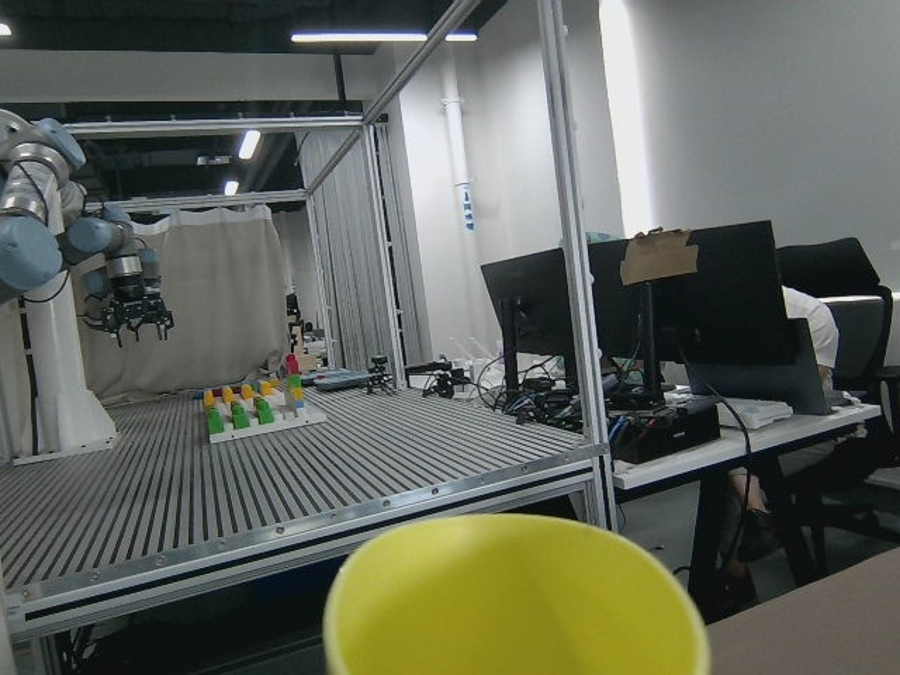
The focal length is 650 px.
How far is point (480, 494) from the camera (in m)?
1.063
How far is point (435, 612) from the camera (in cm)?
15.3
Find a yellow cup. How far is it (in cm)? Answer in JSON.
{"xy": [492, 594], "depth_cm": 15.7}
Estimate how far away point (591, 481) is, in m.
1.110
